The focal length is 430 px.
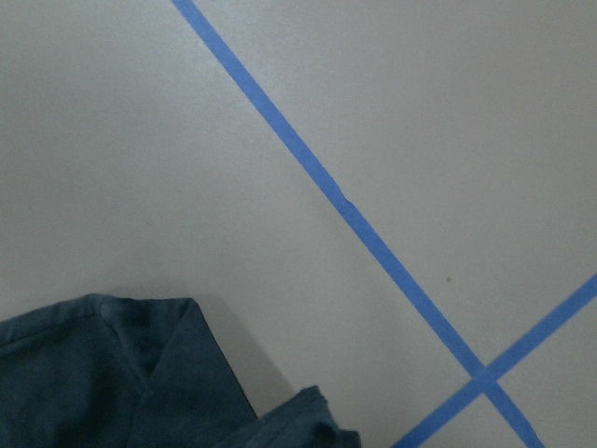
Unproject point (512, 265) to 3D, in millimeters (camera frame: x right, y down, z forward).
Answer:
(126, 25, 255)

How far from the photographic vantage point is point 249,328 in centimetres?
25.4

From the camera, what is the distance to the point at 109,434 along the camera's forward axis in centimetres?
23.9

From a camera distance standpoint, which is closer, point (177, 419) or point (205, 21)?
point (177, 419)

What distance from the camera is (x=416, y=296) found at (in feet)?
0.832

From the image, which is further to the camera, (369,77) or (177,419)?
(369,77)

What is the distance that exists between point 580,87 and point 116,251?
0.299m

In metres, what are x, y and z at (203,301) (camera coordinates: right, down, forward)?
(-0.057, 0.047, 0.256)

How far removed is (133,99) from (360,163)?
0.144 metres

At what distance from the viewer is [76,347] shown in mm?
243

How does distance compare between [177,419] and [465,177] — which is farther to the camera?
[465,177]

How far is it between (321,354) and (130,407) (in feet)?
0.362

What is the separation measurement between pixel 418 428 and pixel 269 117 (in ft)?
0.667

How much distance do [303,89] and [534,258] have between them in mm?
171

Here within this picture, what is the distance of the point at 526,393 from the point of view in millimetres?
249

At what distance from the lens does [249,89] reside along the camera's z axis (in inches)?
10.42

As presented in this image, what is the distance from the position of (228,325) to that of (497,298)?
0.159m

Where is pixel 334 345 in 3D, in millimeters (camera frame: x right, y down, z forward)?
(20, 72, 252)

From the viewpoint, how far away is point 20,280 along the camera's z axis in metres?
0.256

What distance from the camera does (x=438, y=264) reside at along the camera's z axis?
0.255m

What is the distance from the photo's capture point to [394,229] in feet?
0.842
